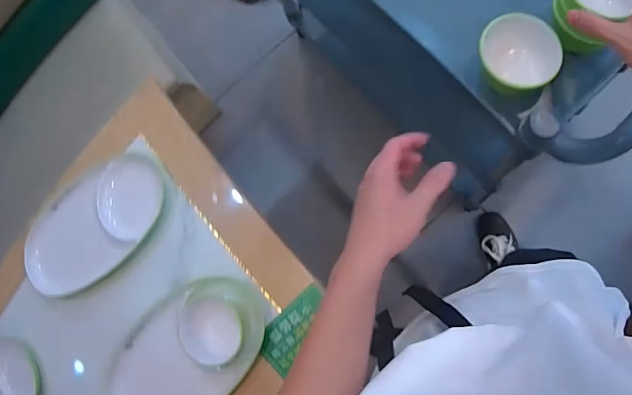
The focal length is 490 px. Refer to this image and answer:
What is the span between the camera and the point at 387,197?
45.3 cm

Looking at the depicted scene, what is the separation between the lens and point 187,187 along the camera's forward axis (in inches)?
32.33

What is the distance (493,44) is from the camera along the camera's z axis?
1.885 ft

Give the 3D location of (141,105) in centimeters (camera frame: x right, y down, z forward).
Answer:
(-33.2, -17.2, 86.1)

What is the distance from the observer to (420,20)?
0.68 m

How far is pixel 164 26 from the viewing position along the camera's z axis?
5.952 feet

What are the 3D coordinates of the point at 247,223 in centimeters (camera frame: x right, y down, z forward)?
(-11.4, 4.2, 80.5)

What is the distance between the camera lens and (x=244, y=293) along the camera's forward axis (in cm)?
75.9

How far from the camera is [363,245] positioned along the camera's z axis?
0.44 m

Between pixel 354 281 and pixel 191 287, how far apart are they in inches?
16.90

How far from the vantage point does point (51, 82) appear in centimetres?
122.1

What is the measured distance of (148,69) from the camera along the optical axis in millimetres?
1180

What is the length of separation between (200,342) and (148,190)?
0.906 feet

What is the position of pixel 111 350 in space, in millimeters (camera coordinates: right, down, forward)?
(-371, 256, 774)
